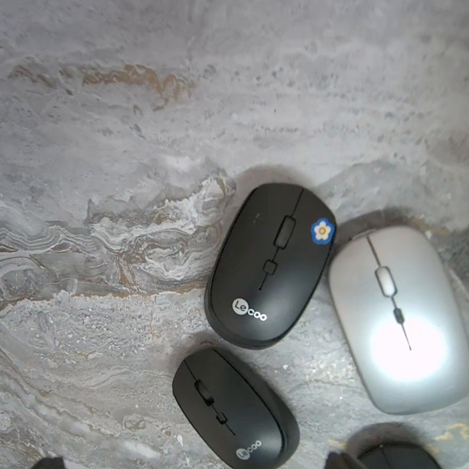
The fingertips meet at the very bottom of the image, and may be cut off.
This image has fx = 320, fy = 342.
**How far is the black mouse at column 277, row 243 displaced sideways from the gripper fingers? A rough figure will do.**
Right by 46 millimeters

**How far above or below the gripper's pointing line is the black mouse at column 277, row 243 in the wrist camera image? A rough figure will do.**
Up by 26 millimeters

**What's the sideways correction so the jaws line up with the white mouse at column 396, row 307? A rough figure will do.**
Right by 109 millimeters

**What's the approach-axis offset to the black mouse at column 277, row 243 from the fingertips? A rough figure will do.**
About 106 millimeters

